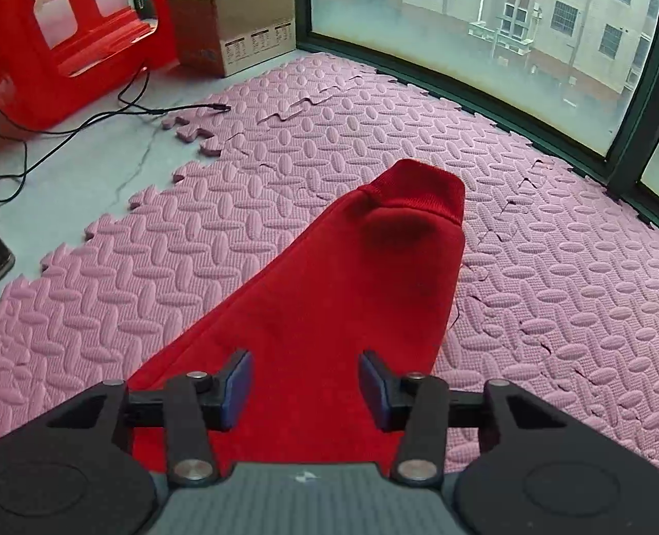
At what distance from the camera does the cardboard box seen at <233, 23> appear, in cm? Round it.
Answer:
About 49 cm.
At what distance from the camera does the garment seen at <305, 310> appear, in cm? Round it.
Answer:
About 24 cm.
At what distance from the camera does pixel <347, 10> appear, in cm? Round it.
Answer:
About 55 cm.
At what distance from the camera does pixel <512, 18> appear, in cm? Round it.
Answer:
About 39 cm.
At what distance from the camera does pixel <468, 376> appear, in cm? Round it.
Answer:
About 24 cm.
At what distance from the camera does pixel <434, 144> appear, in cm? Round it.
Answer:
About 41 cm.
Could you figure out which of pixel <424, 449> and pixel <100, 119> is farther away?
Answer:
Pixel <100, 119> is the more distant one.
